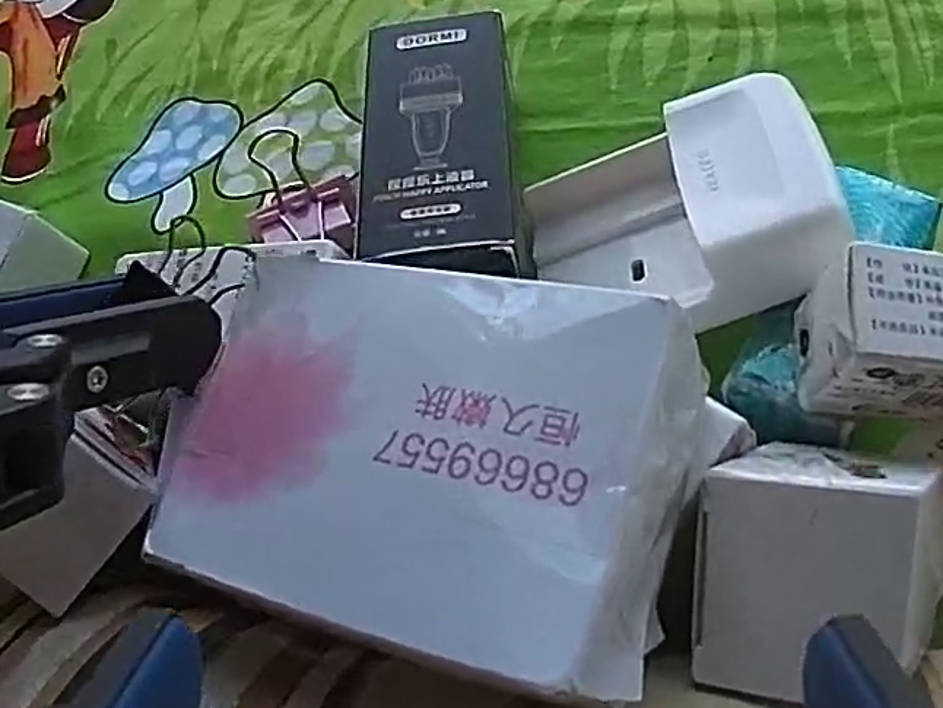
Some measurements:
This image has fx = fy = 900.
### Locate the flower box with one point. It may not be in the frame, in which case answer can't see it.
(431,460)

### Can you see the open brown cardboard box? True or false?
false

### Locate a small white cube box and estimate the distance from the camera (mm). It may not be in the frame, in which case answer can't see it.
(810,562), 146 mm

